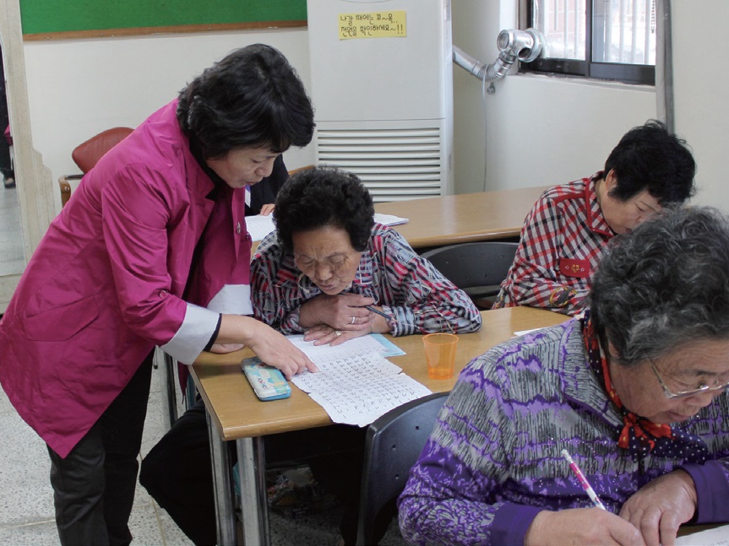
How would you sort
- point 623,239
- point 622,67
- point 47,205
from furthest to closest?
point 47,205 > point 622,67 > point 623,239

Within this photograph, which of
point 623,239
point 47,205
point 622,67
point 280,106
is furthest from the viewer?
point 47,205

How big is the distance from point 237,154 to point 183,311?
335 mm

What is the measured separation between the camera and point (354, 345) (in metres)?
2.05

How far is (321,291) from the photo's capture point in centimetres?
215

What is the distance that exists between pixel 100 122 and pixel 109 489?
3008 millimetres

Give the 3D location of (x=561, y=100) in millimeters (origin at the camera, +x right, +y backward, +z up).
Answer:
(907, -4027, 797)

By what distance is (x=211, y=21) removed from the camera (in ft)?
15.3

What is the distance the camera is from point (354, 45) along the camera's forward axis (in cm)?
434

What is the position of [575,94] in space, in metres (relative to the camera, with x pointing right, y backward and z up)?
(0.94, -3.90, 0.80)

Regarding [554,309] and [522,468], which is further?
[554,309]

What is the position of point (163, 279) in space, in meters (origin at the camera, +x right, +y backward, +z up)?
(-0.40, -1.68, -0.01)

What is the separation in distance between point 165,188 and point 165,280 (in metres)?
0.18

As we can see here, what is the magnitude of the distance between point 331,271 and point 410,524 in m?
0.88

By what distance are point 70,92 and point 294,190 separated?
302cm

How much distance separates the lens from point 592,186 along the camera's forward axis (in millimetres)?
2474

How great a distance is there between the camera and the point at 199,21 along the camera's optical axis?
15.2 feet

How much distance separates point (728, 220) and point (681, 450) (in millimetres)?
361

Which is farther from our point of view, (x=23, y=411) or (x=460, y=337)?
(x=460, y=337)

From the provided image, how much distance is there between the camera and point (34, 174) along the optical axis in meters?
4.32

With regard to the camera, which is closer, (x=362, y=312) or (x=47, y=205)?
(x=362, y=312)

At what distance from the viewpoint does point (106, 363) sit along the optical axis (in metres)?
1.80

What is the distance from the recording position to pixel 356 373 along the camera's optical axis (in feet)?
6.17
